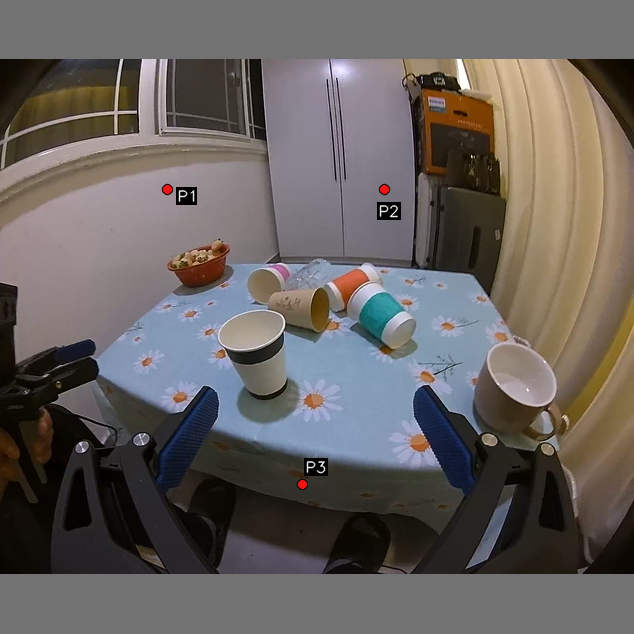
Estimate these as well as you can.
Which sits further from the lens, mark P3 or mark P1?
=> The farther one is mark P1.
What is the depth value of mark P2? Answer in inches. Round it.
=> Roughly 55 inches.
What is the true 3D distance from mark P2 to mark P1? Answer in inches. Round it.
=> The distance is about 51 inches.
